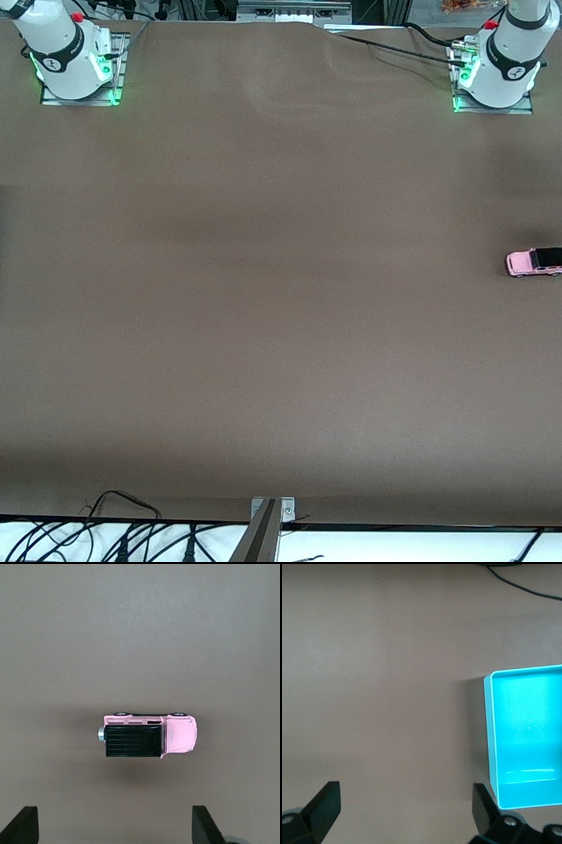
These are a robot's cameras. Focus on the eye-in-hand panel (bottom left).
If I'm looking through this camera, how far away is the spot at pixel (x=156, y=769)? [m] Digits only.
0.382
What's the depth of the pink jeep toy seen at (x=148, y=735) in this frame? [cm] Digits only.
32.9
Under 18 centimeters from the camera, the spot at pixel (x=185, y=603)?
No
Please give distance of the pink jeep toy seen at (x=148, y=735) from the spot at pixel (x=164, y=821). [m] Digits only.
0.158
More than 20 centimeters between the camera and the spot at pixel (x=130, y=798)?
Yes
